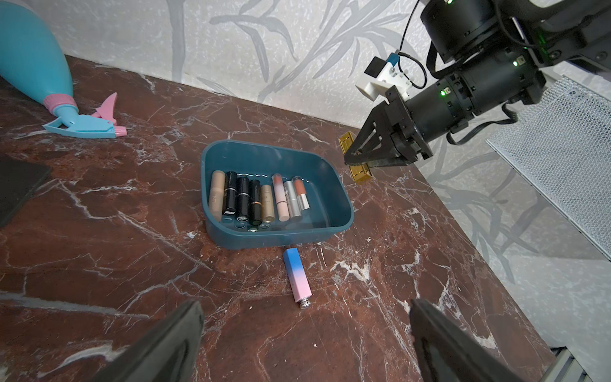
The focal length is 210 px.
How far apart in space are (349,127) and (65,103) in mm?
660

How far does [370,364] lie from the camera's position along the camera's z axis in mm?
300

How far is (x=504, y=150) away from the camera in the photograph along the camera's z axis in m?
0.56

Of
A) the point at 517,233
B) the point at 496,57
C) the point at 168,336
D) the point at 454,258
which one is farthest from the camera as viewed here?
the point at 517,233

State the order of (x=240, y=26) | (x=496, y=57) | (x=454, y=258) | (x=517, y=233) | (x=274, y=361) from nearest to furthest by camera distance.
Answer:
(x=496, y=57) < (x=274, y=361) < (x=240, y=26) < (x=454, y=258) < (x=517, y=233)

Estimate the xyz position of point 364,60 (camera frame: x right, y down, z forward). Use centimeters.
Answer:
(17.7, -35.5, 62.8)

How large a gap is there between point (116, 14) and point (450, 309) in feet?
2.75

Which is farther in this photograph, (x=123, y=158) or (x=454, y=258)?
(x=454, y=258)

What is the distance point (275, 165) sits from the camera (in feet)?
1.35

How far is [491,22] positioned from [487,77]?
46 millimetres

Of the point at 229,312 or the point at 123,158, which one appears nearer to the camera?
the point at 229,312

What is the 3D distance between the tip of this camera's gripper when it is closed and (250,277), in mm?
228

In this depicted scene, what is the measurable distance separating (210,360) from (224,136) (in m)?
0.35

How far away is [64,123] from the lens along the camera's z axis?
0.984 feet

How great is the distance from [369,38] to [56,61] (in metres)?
0.64

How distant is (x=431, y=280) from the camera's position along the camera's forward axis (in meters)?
0.46

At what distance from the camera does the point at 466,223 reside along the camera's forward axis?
71.1 centimetres

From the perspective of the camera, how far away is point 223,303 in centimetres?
26.7

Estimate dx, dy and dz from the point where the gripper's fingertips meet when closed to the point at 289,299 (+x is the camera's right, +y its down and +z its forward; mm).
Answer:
(-20, 96, 211)

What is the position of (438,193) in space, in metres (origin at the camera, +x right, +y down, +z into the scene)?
(0.497, 0.010, 0.793)

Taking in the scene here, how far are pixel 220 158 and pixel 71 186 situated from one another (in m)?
0.18

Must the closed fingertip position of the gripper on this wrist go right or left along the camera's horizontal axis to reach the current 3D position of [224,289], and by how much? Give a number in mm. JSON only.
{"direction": "left", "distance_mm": 103}

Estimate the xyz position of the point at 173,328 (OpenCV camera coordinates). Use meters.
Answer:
(-0.047, 0.047, 0.077)

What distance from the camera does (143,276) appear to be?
249 millimetres

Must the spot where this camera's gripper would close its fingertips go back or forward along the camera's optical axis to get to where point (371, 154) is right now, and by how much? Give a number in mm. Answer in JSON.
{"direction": "forward", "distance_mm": 186}

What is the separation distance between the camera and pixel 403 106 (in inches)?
9.47

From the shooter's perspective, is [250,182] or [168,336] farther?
[250,182]
